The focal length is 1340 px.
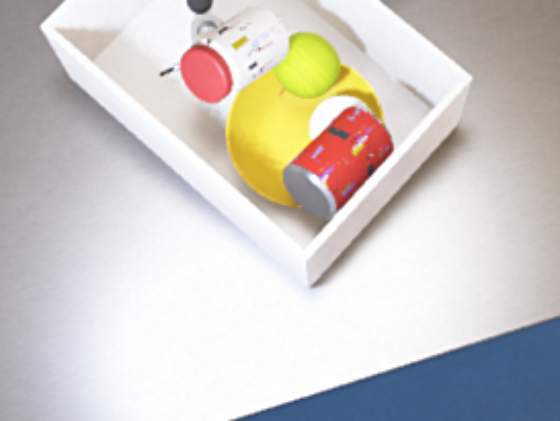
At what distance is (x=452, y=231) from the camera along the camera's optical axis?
60.33 inches

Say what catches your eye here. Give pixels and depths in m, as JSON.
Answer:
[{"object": "can", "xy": [339, 161], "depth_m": 1.420}]

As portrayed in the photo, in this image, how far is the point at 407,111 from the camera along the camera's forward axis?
1.563 meters

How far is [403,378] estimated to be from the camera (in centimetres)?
240.0

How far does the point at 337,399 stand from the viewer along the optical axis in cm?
239.6

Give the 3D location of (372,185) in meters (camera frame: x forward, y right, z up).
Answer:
(1.373, 0.094, 0.025)

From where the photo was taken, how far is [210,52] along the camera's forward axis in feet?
4.545

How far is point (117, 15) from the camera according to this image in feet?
5.095

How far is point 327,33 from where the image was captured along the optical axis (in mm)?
1588

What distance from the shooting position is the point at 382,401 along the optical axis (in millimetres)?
2392

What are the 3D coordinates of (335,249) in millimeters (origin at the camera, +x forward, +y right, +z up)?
(1475, 61, -43)
